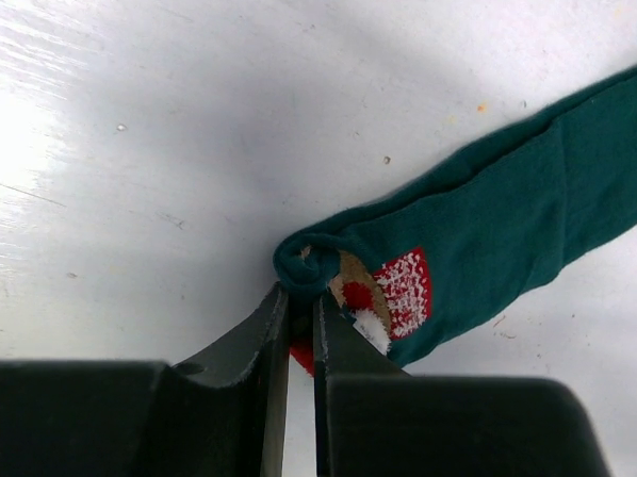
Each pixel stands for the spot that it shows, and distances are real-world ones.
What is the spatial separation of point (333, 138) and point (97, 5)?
7.6cm

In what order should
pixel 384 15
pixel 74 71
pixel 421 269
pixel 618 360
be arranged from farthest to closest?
pixel 618 360 > pixel 421 269 > pixel 384 15 > pixel 74 71

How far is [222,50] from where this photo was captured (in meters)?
0.118

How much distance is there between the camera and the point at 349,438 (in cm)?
3.1

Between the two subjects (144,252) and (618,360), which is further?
(618,360)

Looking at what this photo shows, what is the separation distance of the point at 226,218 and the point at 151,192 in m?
0.025

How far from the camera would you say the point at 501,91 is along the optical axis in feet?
0.525

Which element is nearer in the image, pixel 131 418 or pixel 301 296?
pixel 131 418

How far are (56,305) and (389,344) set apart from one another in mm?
123

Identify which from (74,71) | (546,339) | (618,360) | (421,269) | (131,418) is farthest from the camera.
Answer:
(618,360)

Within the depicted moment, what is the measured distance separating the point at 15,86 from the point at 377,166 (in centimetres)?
11.0

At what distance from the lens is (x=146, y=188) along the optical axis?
0.414 feet

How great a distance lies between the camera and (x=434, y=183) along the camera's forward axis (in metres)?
0.163

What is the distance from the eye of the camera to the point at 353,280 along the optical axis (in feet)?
0.518

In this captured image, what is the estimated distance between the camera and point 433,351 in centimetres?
21.2

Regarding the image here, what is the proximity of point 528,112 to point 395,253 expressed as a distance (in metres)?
0.082

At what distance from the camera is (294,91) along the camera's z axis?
13.1 cm

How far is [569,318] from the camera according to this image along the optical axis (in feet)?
0.814

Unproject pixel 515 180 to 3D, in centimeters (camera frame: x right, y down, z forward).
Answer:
(8.1, -2.4, 17.1)

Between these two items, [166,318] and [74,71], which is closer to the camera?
[74,71]

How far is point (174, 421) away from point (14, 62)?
0.110 meters

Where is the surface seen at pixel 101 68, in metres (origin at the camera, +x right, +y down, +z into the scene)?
(-0.057, -0.045, 0.109)

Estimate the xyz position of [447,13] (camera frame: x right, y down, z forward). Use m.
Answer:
(0.043, -0.075, 0.139)
